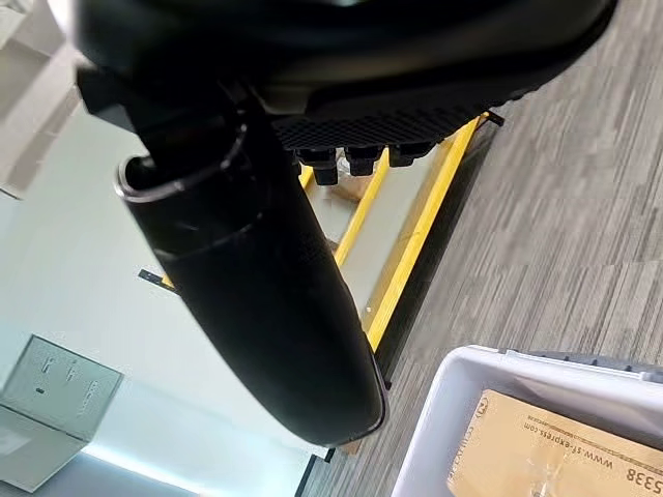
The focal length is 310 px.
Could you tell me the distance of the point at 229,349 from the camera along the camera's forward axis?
6.0 centimetres

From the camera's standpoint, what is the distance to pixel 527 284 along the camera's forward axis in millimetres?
1052

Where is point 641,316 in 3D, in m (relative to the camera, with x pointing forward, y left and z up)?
(0.661, -0.671, -0.128)

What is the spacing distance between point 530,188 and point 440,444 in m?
1.244

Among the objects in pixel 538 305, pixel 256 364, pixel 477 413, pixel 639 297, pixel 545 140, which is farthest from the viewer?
pixel 545 140

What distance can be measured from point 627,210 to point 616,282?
21.2 centimetres

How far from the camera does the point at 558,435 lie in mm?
281

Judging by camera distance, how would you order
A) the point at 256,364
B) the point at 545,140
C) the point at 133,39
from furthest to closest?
1. the point at 545,140
2. the point at 256,364
3. the point at 133,39

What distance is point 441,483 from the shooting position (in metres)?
0.402

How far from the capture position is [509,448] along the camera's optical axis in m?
0.326

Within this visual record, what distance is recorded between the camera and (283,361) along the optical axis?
2.39 inches

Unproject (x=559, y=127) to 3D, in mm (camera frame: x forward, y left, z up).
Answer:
(1308, -968, 544)

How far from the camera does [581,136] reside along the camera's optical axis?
1139mm

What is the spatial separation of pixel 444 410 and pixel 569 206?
0.958m

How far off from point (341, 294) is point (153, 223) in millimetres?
36

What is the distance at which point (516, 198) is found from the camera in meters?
1.382

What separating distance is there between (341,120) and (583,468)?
338mm

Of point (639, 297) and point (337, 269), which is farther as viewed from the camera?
point (639, 297)

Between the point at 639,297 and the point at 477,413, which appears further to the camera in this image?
the point at 639,297

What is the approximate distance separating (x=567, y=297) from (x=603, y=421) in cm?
75.2

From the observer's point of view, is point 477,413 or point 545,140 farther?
point 545,140

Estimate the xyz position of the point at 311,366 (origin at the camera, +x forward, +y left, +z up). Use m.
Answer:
(0.062, 0.004, -0.022)

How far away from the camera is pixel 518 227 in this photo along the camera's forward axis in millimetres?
1262
